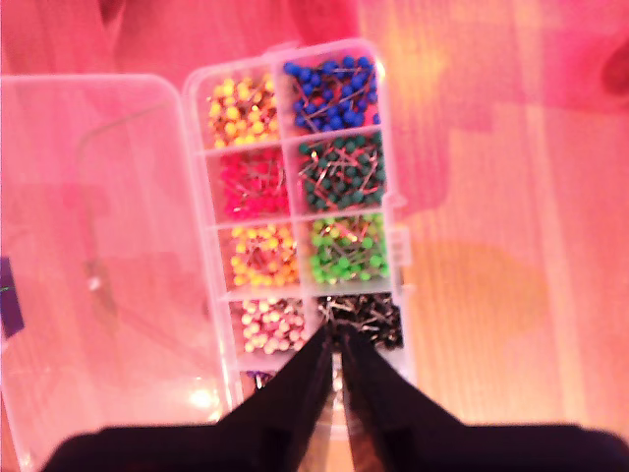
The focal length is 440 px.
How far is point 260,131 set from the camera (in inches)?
5.82

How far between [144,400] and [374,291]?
4.58 inches

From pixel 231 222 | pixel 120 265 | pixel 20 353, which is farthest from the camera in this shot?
pixel 20 353

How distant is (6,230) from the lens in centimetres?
19.3

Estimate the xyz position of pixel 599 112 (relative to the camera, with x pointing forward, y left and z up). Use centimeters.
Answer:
(13.4, -8.4, 3.9)

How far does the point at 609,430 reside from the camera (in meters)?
0.150

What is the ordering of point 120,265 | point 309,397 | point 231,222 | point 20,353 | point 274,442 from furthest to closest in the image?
point 20,353, point 120,265, point 231,222, point 309,397, point 274,442

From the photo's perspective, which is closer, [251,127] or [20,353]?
[251,127]

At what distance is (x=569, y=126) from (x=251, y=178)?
10.3 centimetres

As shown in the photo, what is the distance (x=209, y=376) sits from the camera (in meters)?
0.182

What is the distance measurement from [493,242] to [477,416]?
0.063 metres

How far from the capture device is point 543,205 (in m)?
0.142

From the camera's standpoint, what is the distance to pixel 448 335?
157mm

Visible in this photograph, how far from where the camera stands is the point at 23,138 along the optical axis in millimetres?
182

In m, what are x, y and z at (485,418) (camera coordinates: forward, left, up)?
(0.159, -0.058, -0.063)

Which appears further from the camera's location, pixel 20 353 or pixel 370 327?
pixel 20 353

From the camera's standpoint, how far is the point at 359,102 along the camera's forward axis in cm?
14.2

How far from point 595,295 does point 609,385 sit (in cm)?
3.2

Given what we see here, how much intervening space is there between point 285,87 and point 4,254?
14.7 centimetres

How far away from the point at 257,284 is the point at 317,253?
25 millimetres

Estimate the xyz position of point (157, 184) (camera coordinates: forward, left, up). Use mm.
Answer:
(172, 63, 22)

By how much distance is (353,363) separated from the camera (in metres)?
0.105
